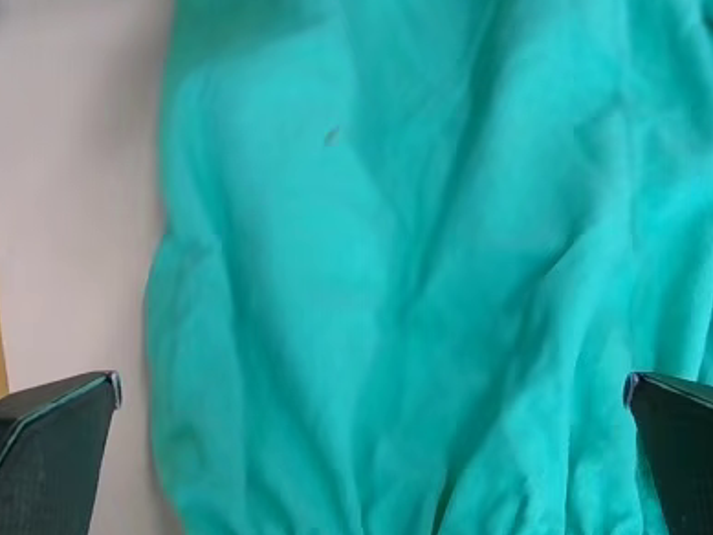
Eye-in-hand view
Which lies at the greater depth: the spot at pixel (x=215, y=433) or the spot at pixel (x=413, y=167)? The spot at pixel (x=413, y=167)
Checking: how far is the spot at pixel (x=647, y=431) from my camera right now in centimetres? 9.9 cm
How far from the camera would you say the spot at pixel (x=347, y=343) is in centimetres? 18.9 cm
